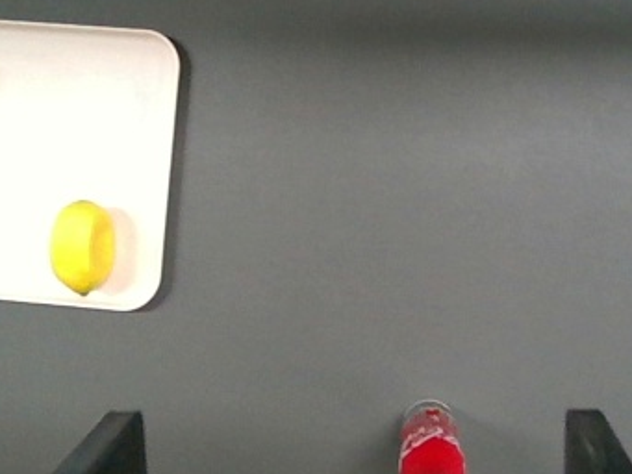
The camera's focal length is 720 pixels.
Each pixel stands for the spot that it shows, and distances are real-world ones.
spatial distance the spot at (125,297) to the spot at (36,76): 23 centimeters
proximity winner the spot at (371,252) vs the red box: red box not visible
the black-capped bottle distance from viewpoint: not in the image
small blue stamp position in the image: no small blue stamp visible
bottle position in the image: (432,465)
